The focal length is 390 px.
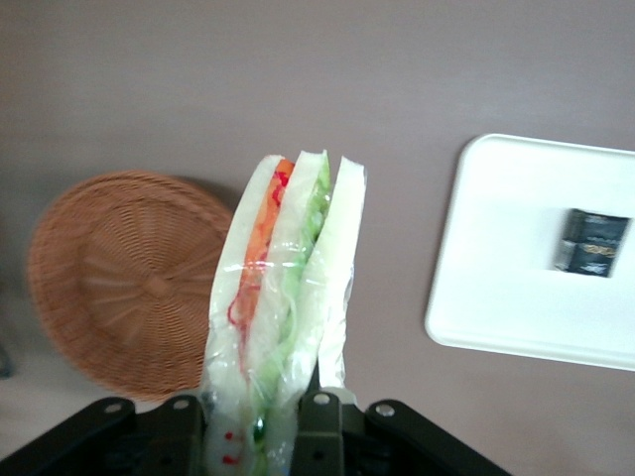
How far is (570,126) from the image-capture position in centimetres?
42.9

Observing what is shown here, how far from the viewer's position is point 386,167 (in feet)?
1.482

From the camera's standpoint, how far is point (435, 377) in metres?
0.521

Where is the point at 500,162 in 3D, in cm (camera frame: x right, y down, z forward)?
(20.8, -9.3, 44.2)

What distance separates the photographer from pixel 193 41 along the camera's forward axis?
1.401ft

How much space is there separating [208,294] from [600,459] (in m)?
0.587

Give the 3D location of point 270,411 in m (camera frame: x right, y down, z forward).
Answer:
(-0.015, 0.049, 0.112)

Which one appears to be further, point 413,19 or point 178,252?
point 178,252

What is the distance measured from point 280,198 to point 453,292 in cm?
38.6

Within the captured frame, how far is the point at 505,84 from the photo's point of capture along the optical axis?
0.421m

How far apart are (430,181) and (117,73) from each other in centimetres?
38.4

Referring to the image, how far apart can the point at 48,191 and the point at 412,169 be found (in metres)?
0.452

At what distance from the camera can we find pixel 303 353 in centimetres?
12.3

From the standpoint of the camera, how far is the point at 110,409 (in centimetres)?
10.7

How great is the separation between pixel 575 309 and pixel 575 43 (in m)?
0.311

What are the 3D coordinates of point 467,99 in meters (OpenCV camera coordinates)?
(0.165, -0.160, 0.427)

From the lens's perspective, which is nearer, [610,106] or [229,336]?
[229,336]

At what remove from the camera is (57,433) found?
0.321 ft

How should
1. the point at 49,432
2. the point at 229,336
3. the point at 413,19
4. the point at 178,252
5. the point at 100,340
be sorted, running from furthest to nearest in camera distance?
the point at 100,340, the point at 178,252, the point at 413,19, the point at 229,336, the point at 49,432

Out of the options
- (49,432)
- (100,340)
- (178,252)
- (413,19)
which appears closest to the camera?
(49,432)

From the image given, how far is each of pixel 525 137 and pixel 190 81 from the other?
15.24 inches

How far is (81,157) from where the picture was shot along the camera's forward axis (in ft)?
1.534
